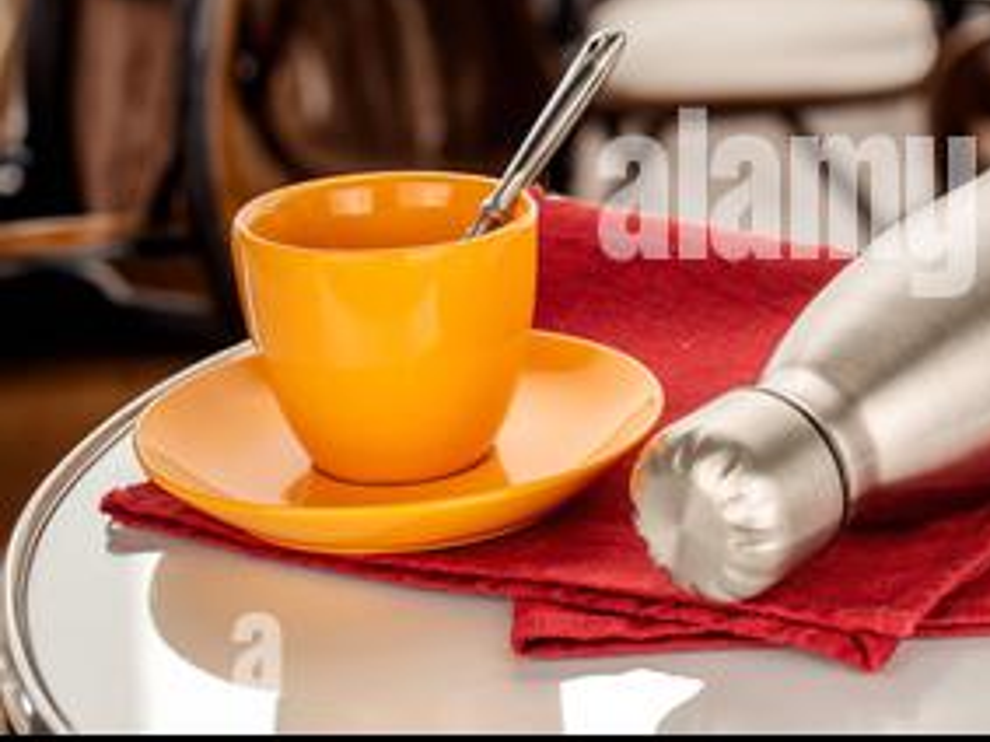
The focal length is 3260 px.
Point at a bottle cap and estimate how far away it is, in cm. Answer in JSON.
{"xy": [736, 495], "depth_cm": 77.0}
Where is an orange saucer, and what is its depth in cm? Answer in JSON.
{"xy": [337, 516], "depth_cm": 82.1}
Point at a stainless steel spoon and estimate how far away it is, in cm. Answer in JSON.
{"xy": [550, 127], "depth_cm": 88.7}
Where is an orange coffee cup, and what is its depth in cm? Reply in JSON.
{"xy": [386, 320], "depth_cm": 83.3}
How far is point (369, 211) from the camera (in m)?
0.88
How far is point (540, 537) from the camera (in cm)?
83.6
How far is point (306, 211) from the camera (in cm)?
87.2
